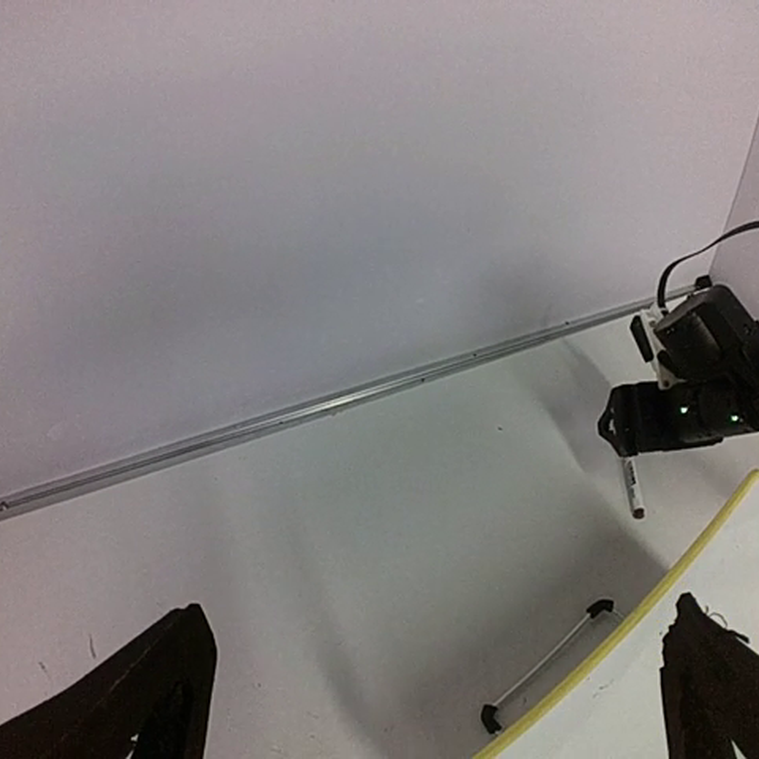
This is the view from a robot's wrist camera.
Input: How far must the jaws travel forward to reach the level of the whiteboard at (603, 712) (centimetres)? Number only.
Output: 8.1
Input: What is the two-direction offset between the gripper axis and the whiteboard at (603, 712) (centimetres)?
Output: right 9.0 and down 19.2
